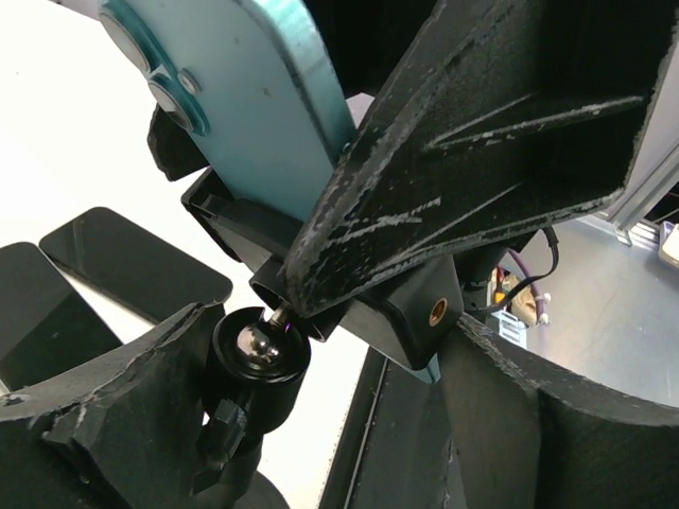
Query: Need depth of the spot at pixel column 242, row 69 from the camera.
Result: Approx. 8.0 cm.
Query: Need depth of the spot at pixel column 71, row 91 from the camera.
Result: Approx. 53.2 cm.
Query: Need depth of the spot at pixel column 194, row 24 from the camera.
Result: Approx. 8.2 cm.
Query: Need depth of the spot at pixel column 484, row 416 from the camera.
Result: Approx. 10.1 cm.
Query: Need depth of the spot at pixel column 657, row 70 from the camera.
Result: Approx. 9.4 cm.
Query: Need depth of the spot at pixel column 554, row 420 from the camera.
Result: Approx. 6.9 cm.
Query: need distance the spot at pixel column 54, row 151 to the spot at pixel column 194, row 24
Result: Approx. 45.2 cm.
